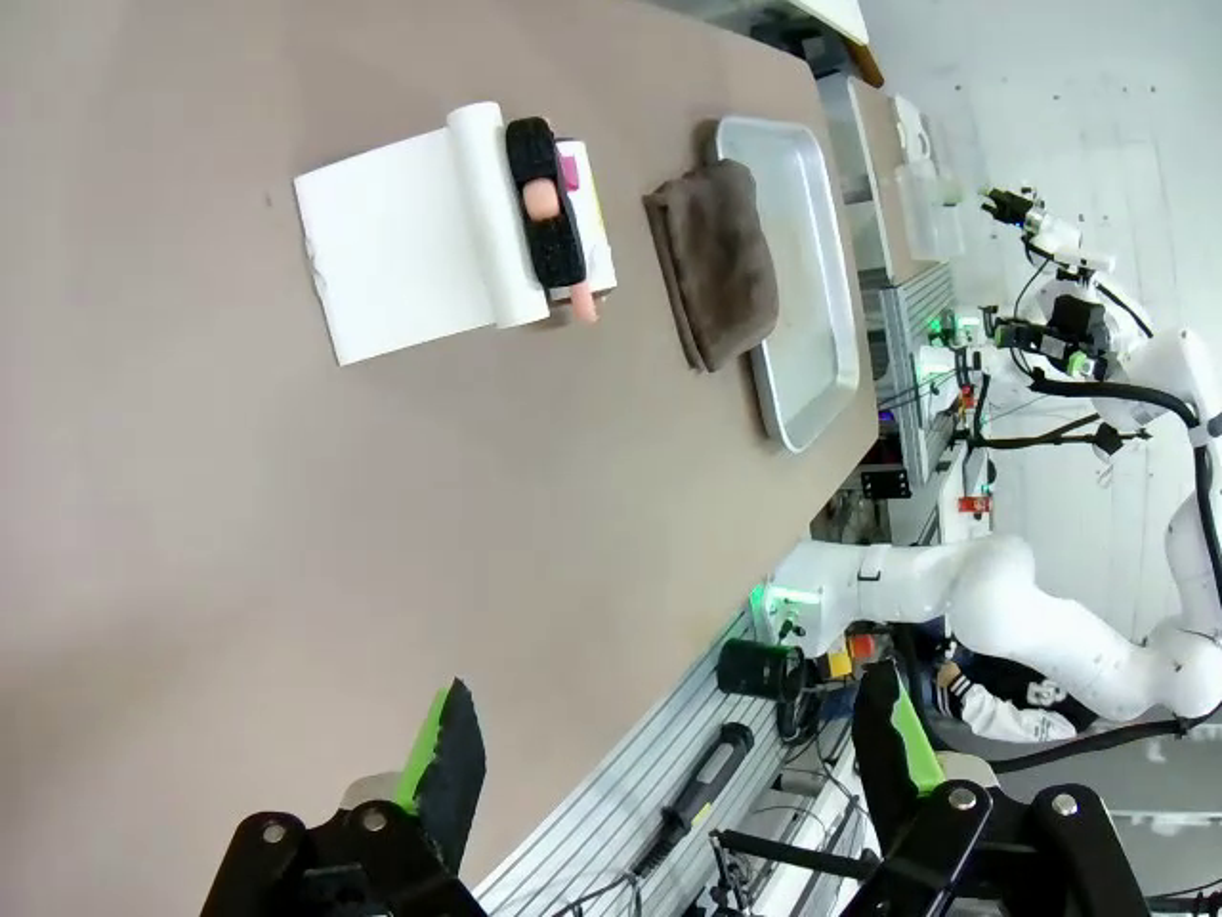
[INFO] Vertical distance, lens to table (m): 0.316
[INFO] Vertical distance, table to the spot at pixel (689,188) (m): 0.022
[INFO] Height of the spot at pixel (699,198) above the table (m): 0.023
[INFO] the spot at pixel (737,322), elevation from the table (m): 0.024
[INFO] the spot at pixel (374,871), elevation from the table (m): 0.238
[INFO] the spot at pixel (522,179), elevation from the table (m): 0.106
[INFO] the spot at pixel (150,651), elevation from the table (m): 0.000
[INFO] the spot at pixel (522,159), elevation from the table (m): 0.107
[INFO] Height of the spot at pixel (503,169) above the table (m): 0.096
